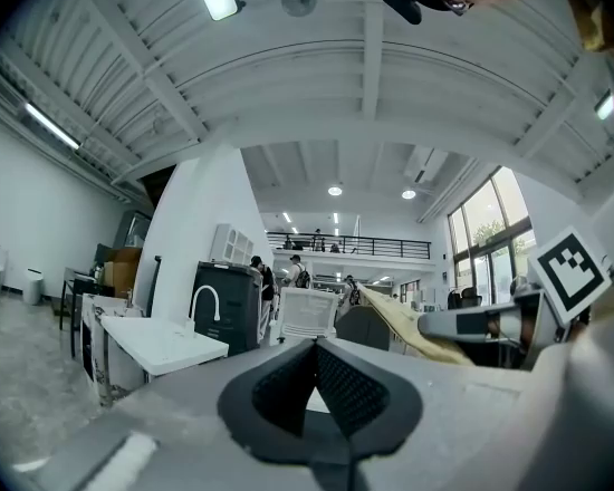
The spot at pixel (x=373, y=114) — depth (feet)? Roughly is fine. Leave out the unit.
4
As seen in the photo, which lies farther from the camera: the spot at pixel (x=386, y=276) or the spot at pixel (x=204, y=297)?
spot at pixel (x=386, y=276)
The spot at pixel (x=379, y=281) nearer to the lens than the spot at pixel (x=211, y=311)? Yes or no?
no
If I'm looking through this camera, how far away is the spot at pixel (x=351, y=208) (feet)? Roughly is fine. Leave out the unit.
21
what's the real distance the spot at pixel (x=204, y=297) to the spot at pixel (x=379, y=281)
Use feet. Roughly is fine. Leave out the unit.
23
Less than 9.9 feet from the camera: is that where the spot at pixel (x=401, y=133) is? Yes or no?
yes
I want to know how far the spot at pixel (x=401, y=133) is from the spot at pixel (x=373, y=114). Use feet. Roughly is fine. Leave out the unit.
1
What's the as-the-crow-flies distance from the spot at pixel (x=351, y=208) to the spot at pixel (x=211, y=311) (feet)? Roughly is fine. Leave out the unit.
20
